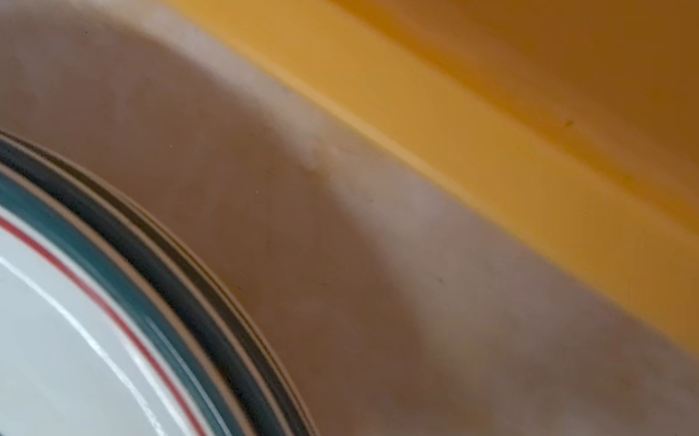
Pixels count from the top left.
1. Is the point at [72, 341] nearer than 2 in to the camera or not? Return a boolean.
False
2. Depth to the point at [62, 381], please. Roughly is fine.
4 in
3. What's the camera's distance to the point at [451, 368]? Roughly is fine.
5 in
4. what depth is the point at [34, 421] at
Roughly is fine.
4 in
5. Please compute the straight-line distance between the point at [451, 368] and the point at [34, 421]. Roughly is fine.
3 in
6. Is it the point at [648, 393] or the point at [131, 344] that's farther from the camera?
The point at [648, 393]
